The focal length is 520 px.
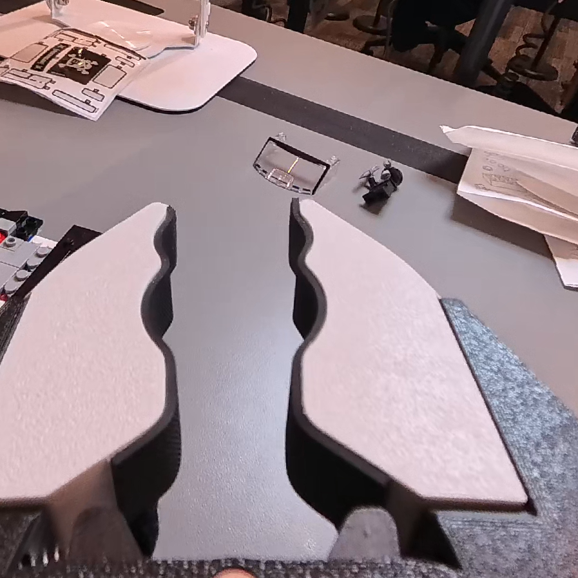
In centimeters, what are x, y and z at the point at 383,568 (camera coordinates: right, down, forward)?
(0.9, 2.7, 5.6)

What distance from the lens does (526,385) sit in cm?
8.3

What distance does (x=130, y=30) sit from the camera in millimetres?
437

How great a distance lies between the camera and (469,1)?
1.938m

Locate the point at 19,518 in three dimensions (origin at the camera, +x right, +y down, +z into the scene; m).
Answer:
(-0.032, 0.026, 0.061)

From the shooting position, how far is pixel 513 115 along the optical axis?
49.0 cm

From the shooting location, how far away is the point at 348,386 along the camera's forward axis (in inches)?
3.14

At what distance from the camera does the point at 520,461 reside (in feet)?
0.239

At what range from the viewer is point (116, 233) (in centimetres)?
10.9

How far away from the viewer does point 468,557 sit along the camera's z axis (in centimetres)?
6.2

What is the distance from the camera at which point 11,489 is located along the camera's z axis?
6.3cm
